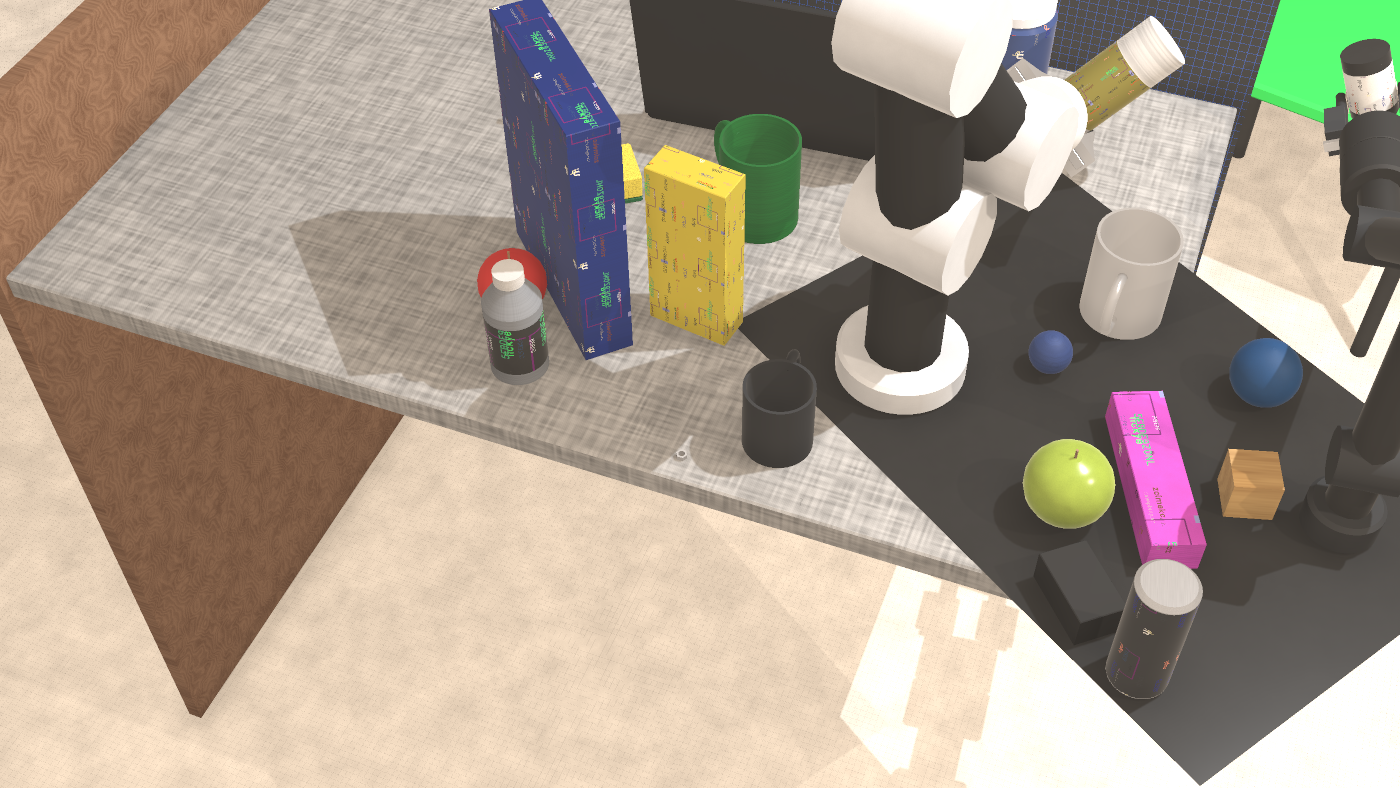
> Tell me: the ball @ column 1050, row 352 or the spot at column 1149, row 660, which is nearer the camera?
The spot at column 1149, row 660.
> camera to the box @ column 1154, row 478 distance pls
1.47 meters.
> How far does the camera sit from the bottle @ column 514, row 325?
1.54 meters.
